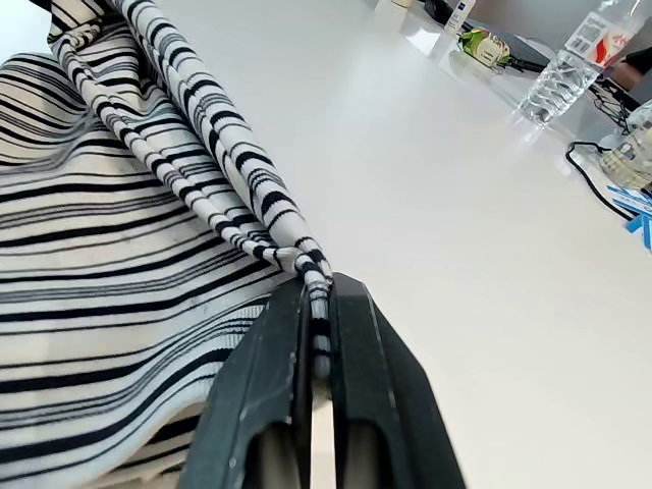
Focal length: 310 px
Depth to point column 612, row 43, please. Looks like 44.3 cm.
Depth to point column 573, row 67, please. Looks like 46.8 cm.
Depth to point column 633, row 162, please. Looks like 46.4 cm.
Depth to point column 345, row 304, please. Looks like 7.3 cm.
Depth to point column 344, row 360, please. Looks like 6.1 cm.
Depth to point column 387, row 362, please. Looks like 6.2 cm.
